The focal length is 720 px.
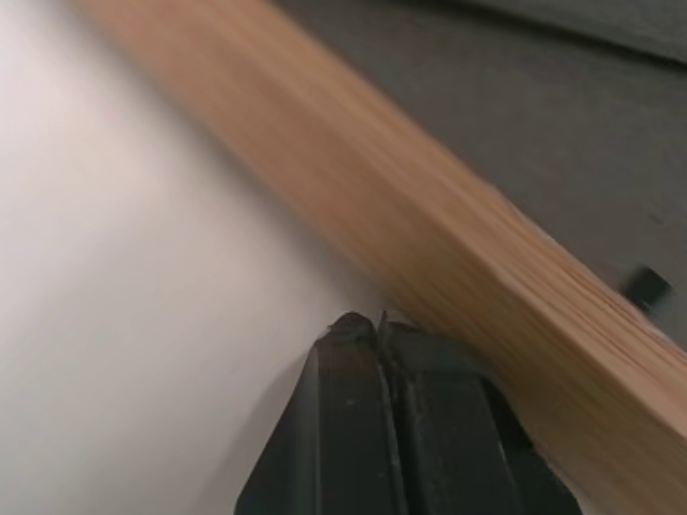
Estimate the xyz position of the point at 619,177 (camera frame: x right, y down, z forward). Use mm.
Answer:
(39, -11, 101)

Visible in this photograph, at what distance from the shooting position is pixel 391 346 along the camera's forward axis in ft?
0.26

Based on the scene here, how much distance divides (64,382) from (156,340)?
0.01m

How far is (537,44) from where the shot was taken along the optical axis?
110 millimetres

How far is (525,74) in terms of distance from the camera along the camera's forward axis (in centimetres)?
10.5

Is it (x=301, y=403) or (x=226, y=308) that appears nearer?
(x=301, y=403)

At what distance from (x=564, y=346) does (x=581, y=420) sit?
0.01m

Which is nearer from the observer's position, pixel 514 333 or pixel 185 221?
pixel 514 333

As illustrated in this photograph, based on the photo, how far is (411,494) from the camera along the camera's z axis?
62 mm

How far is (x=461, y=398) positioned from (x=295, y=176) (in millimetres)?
39

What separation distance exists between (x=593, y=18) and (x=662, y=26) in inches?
0.65

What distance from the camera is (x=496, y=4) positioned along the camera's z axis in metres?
0.11

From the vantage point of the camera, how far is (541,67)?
108mm

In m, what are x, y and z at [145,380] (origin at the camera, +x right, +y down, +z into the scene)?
(-0.028, 0.017, 0.099)

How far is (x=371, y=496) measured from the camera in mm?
60

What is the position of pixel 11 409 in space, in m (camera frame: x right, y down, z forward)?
(-0.045, 0.021, 0.094)

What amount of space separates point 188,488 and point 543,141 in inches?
2.65

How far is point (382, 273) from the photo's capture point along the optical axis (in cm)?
9.3

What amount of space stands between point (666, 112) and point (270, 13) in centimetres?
6.4

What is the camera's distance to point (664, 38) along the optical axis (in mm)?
120
